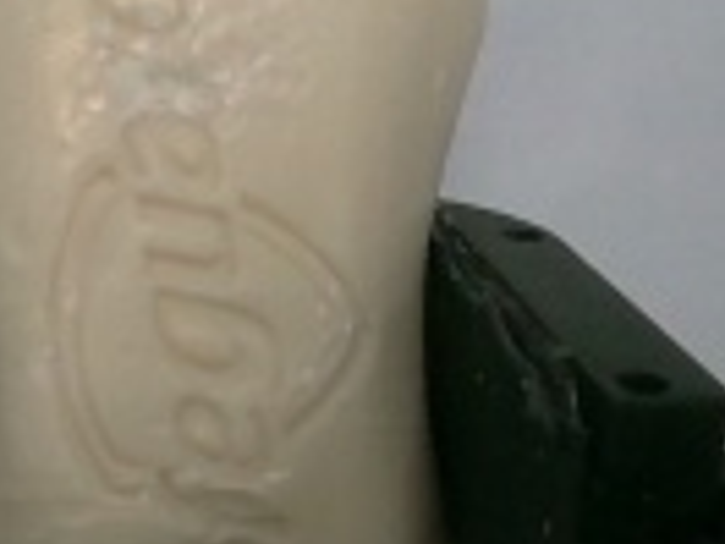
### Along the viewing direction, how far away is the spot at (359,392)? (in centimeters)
Looks like 8.6 centimeters.

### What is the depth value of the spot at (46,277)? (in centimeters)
Roughly 7.8 centimeters from the viewpoint.

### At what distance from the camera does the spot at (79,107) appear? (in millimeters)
Estimated at 78 millimeters.

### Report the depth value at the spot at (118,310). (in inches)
It's roughly 3.1 inches from the lens.

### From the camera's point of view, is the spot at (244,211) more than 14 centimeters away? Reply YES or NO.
NO.

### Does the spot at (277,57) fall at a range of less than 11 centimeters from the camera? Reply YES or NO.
YES.

